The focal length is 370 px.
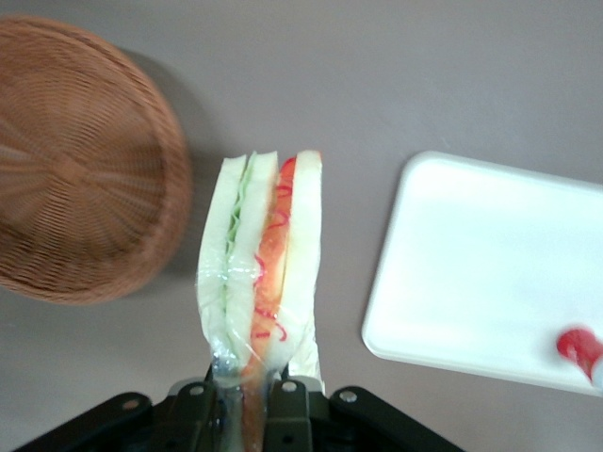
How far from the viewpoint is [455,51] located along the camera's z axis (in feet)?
1.305

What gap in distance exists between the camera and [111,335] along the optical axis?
0.479 meters

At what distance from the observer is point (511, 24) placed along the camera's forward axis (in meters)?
0.391

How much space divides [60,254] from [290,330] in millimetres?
425

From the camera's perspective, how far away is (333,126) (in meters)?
0.417

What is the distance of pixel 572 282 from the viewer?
46.0 cm

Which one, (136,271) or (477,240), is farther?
(477,240)

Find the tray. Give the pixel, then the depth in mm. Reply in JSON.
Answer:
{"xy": [490, 264], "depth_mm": 454}

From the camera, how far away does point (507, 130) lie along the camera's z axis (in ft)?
1.370

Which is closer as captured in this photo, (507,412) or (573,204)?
(573,204)

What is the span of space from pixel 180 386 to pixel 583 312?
21.16 inches

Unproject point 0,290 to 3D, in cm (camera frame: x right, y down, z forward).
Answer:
(-38.7, 7.6, 46.4)

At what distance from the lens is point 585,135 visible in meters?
0.419

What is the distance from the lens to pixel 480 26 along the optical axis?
1.285ft

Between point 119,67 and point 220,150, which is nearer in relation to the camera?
point 119,67

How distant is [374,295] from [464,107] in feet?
0.806

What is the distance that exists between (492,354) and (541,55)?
0.369 m

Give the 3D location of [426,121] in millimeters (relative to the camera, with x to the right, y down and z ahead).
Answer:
(139, -125, 415)
